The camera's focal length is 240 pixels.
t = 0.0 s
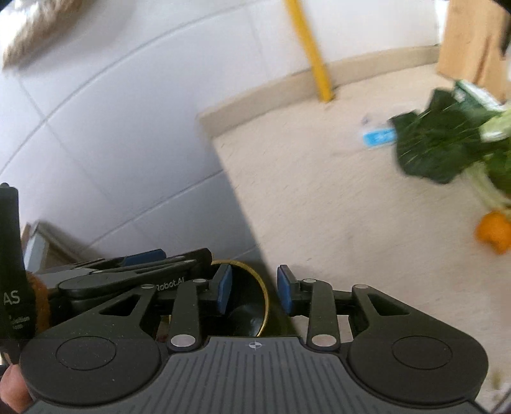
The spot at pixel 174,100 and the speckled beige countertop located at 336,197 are 253 millimetres apart.
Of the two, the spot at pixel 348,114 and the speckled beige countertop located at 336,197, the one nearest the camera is the speckled beige countertop located at 336,197.
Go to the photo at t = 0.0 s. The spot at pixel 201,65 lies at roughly 274 millimetres from the camera.
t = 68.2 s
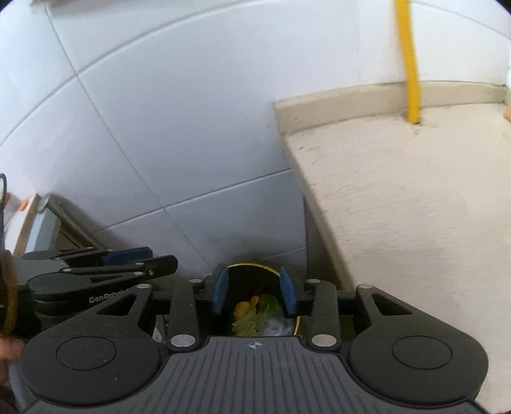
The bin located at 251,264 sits 482 millimetres from the camera.
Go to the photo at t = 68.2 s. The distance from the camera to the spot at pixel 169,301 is 83 millimetres.
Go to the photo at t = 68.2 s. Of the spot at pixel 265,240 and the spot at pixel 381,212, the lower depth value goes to the spot at pixel 381,212.
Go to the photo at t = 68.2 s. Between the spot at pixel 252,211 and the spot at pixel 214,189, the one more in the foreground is the spot at pixel 214,189.
